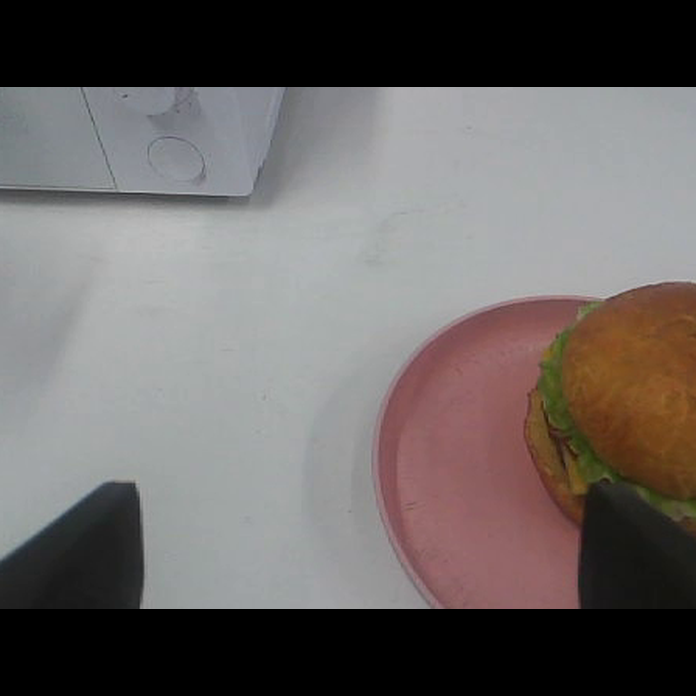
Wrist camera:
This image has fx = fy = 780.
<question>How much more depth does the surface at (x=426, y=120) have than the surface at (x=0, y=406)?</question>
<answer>16.0 cm</answer>
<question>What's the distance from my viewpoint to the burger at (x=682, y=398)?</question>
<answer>31.2 cm</answer>
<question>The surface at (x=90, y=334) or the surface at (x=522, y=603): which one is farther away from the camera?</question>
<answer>the surface at (x=90, y=334)</answer>
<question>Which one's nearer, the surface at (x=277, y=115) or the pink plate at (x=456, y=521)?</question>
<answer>the pink plate at (x=456, y=521)</answer>
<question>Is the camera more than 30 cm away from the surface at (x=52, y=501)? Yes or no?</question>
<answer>yes</answer>
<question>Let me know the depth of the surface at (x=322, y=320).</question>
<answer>47.2 cm</answer>
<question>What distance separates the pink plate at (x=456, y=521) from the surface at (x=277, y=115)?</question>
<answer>36.7 cm</answer>
